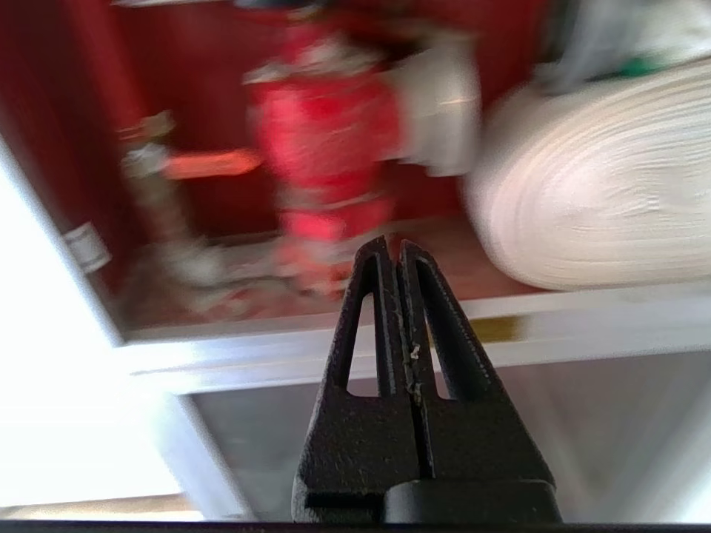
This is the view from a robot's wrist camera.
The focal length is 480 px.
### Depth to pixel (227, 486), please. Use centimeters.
About 59.6 centimeters from the camera.

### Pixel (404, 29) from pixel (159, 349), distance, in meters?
Around 0.334 meters.

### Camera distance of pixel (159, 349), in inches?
I'd estimate 16.7 inches.

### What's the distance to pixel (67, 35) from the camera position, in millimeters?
Maybe 369 millimeters.

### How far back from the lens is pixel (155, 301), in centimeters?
Estimated at 47.8 centimeters.

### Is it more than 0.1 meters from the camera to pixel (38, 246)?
Yes.

